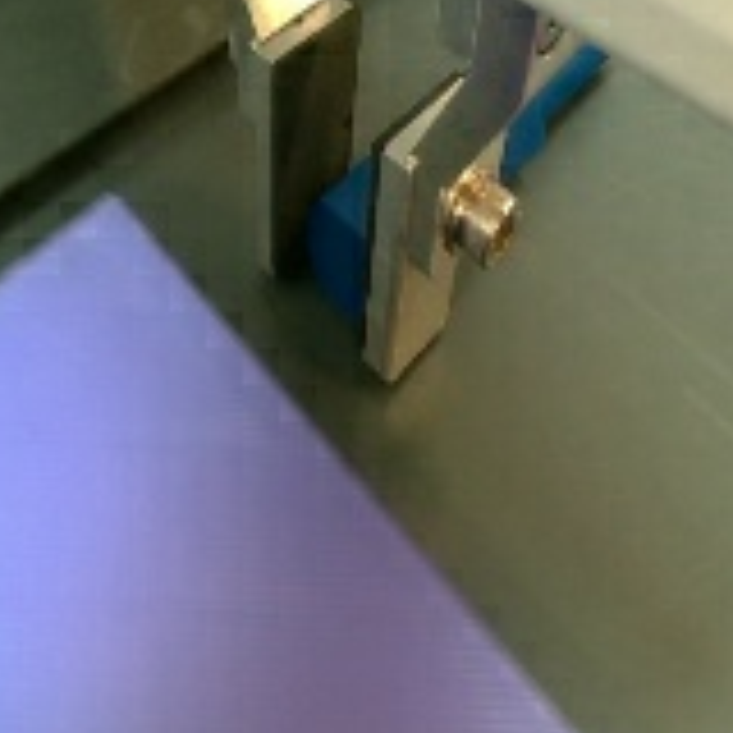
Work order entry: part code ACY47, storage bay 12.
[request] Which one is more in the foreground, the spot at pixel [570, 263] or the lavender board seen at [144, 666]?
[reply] the lavender board seen at [144, 666]
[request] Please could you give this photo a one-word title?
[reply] Gripper
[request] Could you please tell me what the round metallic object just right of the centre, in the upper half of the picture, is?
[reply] It is a shiny metal bolt or screw head.
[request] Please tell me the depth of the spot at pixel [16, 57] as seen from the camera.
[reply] ~15.4 cm
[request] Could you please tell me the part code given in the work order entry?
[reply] The part code is ACY47.
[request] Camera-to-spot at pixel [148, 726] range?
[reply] ~5.8 cm
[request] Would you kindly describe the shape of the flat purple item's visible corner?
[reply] The visible corner is pointed and roughly right-angled, with straight edges on both sides.
